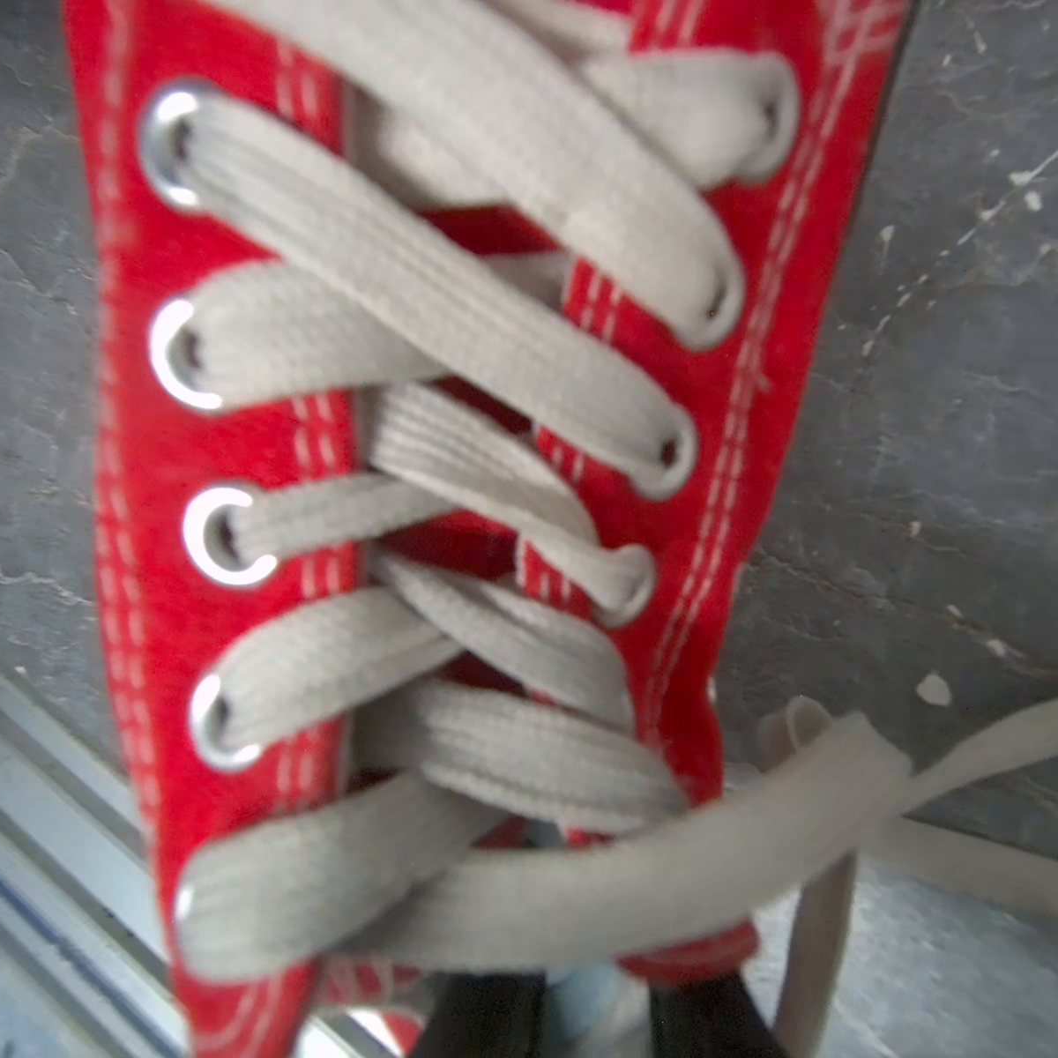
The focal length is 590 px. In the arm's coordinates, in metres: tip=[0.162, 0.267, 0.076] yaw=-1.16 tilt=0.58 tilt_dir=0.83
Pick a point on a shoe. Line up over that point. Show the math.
Shoe: pixel (473, 233)
Going straight down, the gripper lands at: (672, 744)
Offset right in the image ≈ -0.003 m
Offset up in the image ≈ 0.076 m
Image right, in the arm's axes = (cos(yaw), sin(yaw)) = (cos(-1.16), sin(-1.16)) = (0.399, -0.917)
Image up, in the arm's axes = (-sin(yaw), cos(yaw)) = (0.917, 0.399)
Move = offset right * image right + offset up * image up = -0.003 * (0.399, -0.917) + 0.076 * (0.917, 0.399) = (0.068, 0.033) m
Goal = tip + move = (0.162, 0.267) + (0.068, 0.033) = (0.230, 0.300) m
Distance to move = sqrt(0.068^2 + 0.033^2) = 0.076 m
Already lined up (within 0.02 m)? 0.076 >= 0.02, so no
